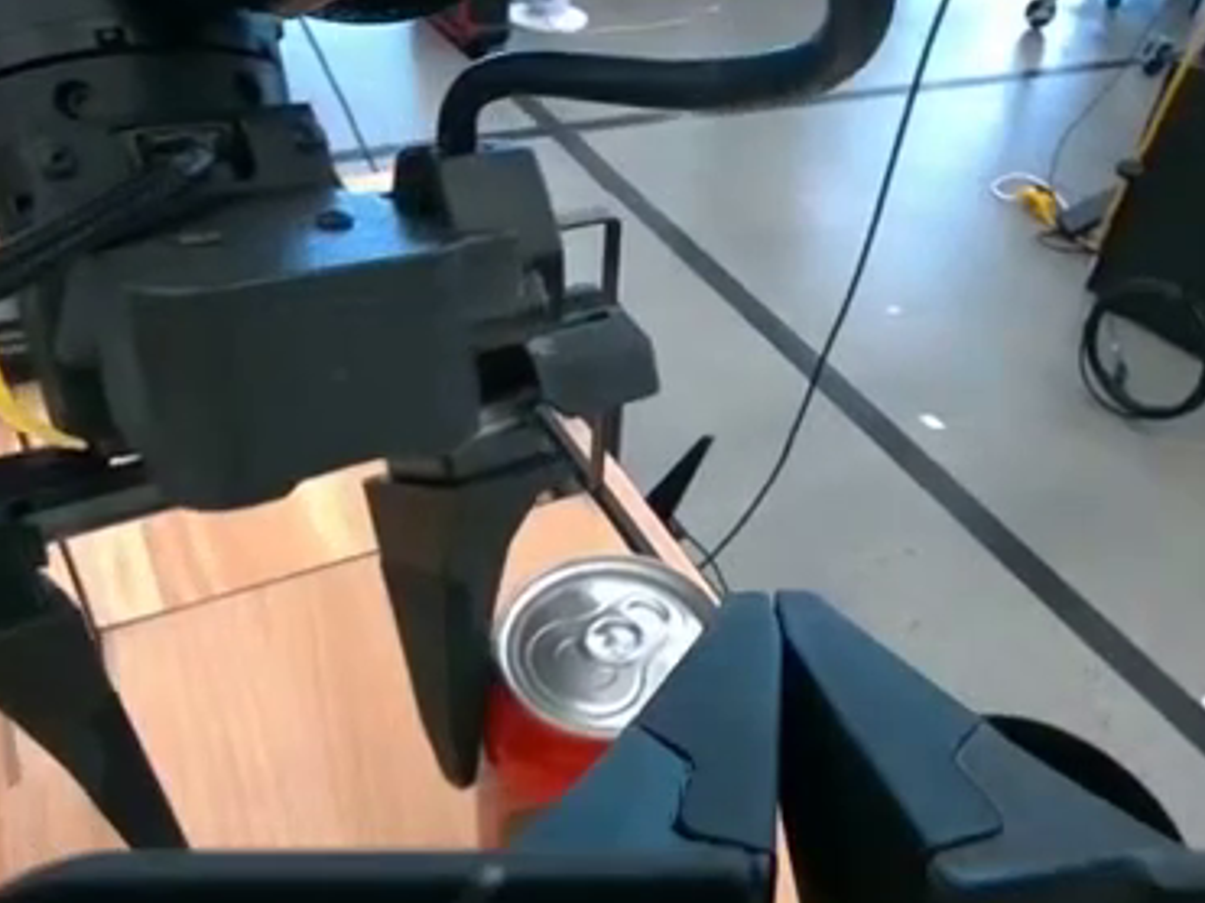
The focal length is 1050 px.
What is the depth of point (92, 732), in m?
0.185
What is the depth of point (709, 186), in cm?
280.7
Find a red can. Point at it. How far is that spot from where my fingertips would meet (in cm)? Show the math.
Where the fingertips would meet: pixel (784, 629), depth ≈ 10.9 cm
Red can: pixel (602, 625), depth ≈ 24.3 cm
Forward = object depth − fingertip depth = 24.3 − 10.9 = 13.4 cm
Right of the fingertips ≈ -2.9 cm
Down from the fingertips ≈ 2.2 cm
Total distance = √(forward² + right² + down²) = √(13.4² + (-2.9)² + 2.2²) = 13.9 cm
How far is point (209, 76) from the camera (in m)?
0.184
